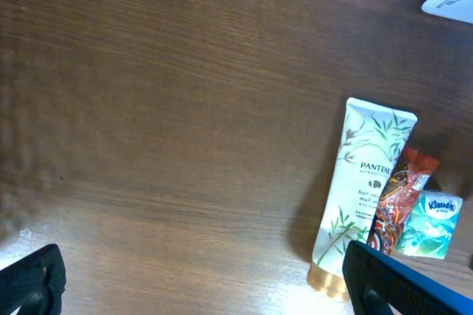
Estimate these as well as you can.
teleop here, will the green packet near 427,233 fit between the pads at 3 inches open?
yes
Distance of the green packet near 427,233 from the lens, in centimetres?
roughly 31.2 centimetres
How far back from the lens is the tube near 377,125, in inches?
roughly 11.7 inches
